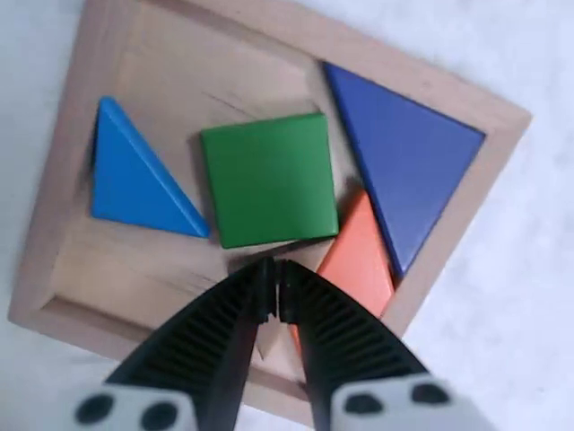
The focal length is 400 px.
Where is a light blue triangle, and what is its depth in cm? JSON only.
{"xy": [134, 179], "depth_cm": 11.5}
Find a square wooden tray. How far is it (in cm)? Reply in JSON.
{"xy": [73, 225], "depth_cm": 12.5}
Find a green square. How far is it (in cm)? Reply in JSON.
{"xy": [269, 179], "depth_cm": 11.3}
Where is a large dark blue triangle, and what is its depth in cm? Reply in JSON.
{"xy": [404, 153], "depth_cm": 11.0}
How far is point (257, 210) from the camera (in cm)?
11.5
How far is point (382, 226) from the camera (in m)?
0.12
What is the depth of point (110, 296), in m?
0.13
